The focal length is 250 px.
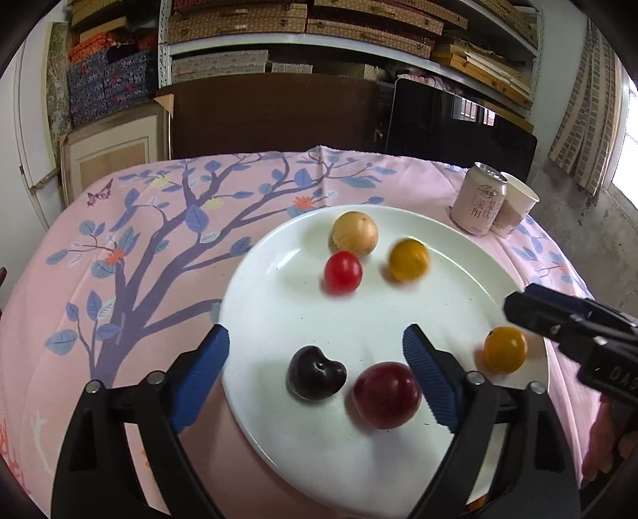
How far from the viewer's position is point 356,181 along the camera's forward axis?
0.342m

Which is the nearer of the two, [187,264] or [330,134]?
[187,264]

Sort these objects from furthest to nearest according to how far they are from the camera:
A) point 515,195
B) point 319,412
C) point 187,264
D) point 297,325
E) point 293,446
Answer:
1. point 515,195
2. point 187,264
3. point 297,325
4. point 319,412
5. point 293,446

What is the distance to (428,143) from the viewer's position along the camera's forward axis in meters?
0.867

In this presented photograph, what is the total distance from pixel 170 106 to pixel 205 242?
0.849m

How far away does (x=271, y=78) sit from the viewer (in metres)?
0.721

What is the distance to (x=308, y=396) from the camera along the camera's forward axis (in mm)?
121

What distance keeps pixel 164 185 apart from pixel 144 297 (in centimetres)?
20.1

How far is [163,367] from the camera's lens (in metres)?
0.134

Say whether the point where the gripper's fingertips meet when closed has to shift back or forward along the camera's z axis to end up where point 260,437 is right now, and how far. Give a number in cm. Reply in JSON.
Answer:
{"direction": "back", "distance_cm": 4.1}

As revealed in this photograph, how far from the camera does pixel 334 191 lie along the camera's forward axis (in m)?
0.315

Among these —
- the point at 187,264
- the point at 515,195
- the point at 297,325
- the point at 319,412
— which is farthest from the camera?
the point at 515,195

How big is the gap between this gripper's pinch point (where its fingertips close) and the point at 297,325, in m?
0.038

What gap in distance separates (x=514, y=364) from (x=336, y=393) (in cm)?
13.2

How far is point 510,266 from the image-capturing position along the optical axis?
24.8cm

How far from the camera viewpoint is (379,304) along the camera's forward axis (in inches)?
7.40

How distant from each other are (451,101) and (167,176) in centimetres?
105.2

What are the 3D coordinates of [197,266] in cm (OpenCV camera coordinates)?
(-10.3, 0.3, 19.8)

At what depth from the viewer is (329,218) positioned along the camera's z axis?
0.220 metres

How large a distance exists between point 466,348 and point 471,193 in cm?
20.8

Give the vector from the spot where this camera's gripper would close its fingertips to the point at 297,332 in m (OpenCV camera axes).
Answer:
(-0.012, 0.012, 0.032)

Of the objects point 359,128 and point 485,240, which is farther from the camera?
point 359,128

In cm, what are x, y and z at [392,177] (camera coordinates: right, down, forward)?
(12.6, -13.9, 36.9)

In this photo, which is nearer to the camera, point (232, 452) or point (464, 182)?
point (232, 452)

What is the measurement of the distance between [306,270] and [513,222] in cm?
31.5

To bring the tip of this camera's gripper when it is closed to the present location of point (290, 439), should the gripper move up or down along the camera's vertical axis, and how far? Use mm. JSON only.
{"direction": "down", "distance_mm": 56}

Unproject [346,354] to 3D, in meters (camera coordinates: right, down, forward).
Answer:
(0.021, 0.061, 0.156)
